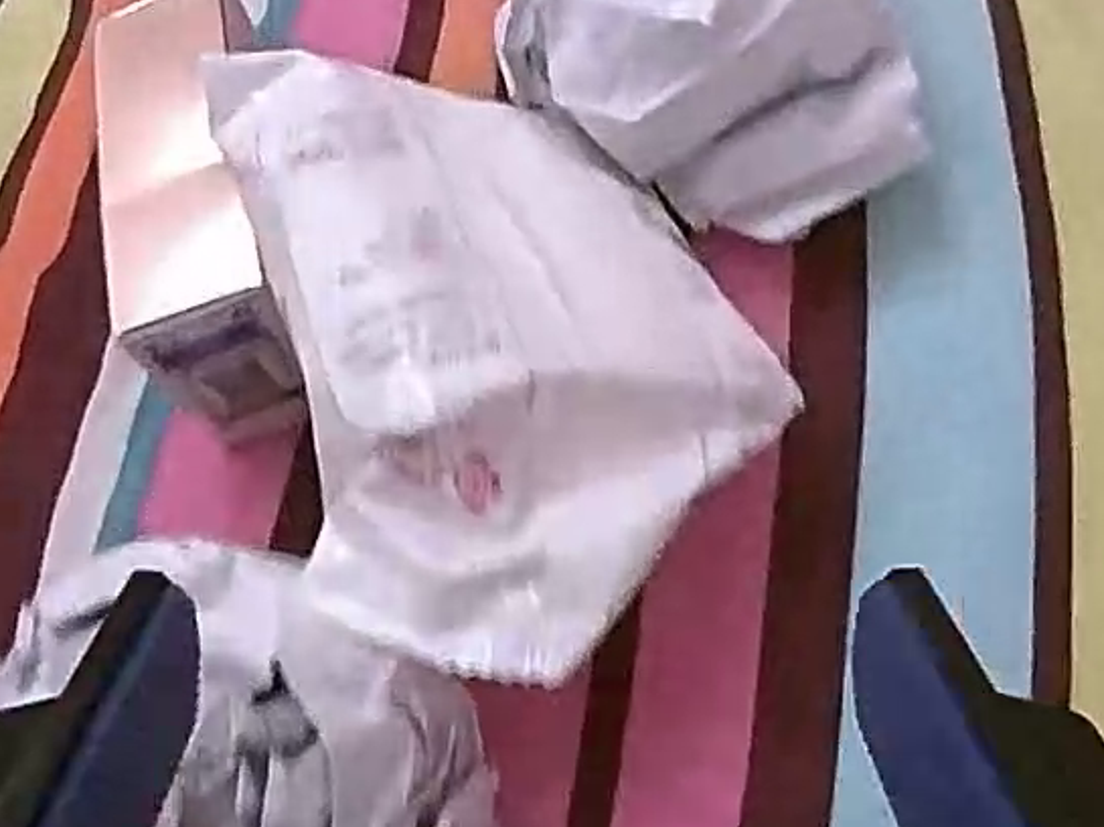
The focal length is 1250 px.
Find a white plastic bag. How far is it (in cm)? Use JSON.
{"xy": [527, 373], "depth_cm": 16.7}
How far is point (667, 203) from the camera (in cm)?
23.2
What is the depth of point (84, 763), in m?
0.082
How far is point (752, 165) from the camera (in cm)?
22.5
